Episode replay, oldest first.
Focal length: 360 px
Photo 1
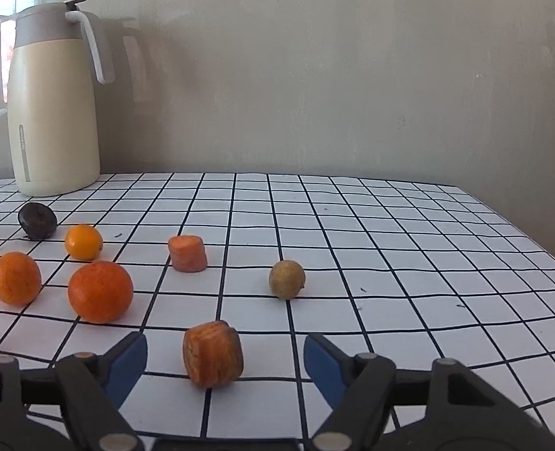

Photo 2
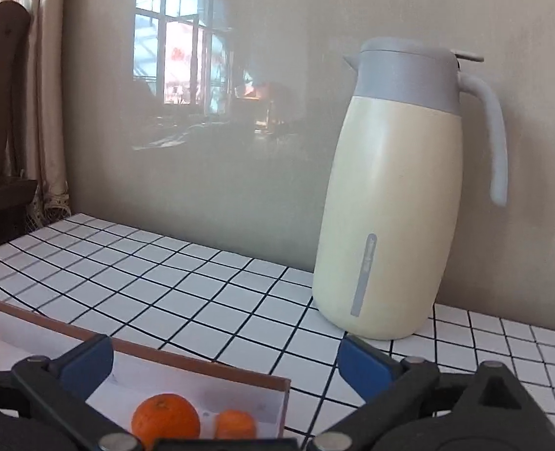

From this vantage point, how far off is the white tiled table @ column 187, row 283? The depth is 401 millimetres.
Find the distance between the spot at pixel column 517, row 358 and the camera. The camera is 312 millimetres from the spot at pixel column 517, row 358.
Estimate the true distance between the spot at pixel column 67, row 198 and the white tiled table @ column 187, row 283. About 375 millimetres.
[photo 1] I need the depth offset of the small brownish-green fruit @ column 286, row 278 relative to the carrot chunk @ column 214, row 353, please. Depth difference is 85 millimetres.
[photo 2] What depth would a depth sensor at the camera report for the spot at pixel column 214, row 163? The spot at pixel column 214, row 163 sits about 506 millimetres away.
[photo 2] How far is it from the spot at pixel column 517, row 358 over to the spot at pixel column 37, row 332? I get 460 millimetres.
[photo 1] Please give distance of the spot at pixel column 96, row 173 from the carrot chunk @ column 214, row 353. They're about 418 millimetres apart.
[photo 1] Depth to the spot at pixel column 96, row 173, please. It's 480 millimetres away.
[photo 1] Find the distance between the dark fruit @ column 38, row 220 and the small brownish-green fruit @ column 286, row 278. I'd say 249 millimetres.
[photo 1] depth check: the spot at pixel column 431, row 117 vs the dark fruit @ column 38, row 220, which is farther My answer is the spot at pixel column 431, row 117.
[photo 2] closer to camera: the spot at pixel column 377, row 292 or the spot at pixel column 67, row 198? The spot at pixel column 377, row 292 is nearer the lens.
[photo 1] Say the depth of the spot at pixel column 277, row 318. The camera is 234 millimetres from the spot at pixel column 277, row 318.
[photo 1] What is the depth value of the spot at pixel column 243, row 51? Estimated at 512 millimetres.
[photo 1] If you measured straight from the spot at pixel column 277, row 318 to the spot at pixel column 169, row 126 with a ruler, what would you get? 416 millimetres or so.
